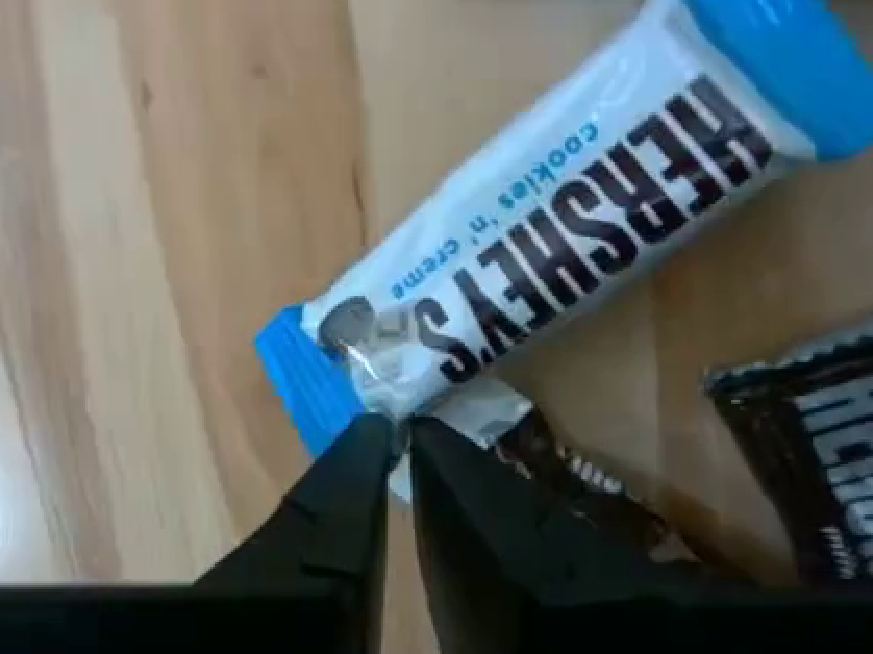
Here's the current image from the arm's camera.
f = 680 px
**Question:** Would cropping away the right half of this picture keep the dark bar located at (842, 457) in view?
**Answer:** no

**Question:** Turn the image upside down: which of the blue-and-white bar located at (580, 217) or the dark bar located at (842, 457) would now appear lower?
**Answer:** the blue-and-white bar

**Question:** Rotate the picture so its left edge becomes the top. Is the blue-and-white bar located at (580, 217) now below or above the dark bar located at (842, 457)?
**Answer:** above

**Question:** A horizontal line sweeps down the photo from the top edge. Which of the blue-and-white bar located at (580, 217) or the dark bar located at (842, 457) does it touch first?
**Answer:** the blue-and-white bar

